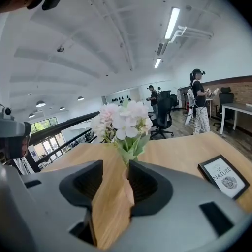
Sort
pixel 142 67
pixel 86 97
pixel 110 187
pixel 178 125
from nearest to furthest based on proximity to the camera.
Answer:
pixel 110 187
pixel 178 125
pixel 142 67
pixel 86 97

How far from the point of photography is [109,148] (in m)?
0.52

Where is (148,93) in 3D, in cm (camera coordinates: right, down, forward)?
(167.2, -232.0, 501.2)

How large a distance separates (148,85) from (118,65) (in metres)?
2.39

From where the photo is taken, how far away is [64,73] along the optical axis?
2.73 m

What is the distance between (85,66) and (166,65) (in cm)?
515.9

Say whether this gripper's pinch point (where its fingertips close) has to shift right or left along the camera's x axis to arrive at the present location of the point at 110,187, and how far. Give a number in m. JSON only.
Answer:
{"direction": "left", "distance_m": 0.031}

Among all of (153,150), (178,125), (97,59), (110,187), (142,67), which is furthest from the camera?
(142,67)

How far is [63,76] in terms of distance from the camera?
2840 mm

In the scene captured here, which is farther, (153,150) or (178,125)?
(178,125)

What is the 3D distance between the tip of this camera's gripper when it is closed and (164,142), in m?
0.45

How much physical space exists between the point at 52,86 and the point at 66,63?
95.54 inches

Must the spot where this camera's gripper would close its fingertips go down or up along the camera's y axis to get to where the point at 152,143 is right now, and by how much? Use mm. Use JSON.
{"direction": "down", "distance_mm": 63}

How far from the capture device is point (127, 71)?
4.59 metres

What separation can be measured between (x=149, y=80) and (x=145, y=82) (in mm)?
309

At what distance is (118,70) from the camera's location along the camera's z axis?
4.52 metres

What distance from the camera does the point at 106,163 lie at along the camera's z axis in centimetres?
37.4

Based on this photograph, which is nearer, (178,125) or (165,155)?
(165,155)

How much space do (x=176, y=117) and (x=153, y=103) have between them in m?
1.33

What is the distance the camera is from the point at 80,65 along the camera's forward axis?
278.2cm

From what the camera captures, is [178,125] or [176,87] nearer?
[178,125]

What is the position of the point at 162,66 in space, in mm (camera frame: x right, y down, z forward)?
(2599, -4045, 4081)

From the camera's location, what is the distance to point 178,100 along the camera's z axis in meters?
4.58

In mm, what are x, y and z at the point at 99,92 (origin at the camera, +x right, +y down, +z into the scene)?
(-2088, -2666, 5339)

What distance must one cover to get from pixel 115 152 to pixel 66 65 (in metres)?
4.32

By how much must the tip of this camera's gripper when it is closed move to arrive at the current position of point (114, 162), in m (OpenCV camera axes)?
(-0.037, 0.145, 0.265)

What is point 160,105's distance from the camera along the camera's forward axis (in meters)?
1.46
